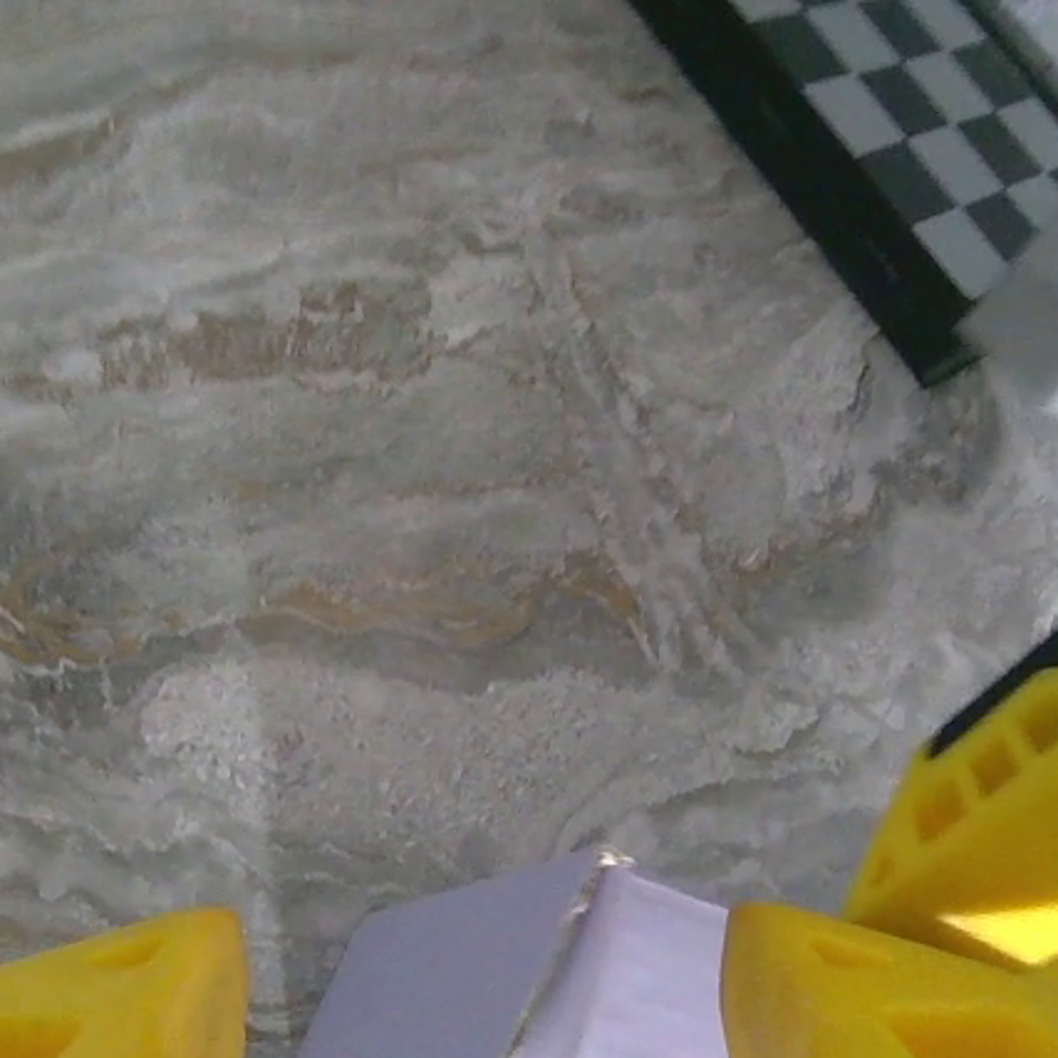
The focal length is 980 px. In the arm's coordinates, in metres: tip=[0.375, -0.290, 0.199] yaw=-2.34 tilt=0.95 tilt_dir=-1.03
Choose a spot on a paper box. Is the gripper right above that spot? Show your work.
Paper box: pixel (519, 1034)
Going straight down, the gripper lands at: (243, 1032)
Offset right in the image ≈ 0.023 m
Offset up in the image ≈ -0.005 m
Image right, in the arm's axes = (cos(yaw), sin(yaw)) = (cos(-2.34), sin(-2.34)) = (-0.696, -0.718)
Image up, in the arm's axes = (-sin(yaw), cos(yaw)) = (0.718, -0.696)
Move = offset right · image right + offset up · image up = 0.023 · (-0.696, -0.718) + (-0.005) · (0.718, -0.696) = (-0.020, -0.013) m
Target = tip + move = (0.375, -0.290) + (-0.020, -0.013) = (0.355, -0.303) m
Length of the move = √((-0.020)² + (-0.013)²) = 0.024 m
Lined up (within 0.02 m)? 0.024 ≥ 0.02, so no
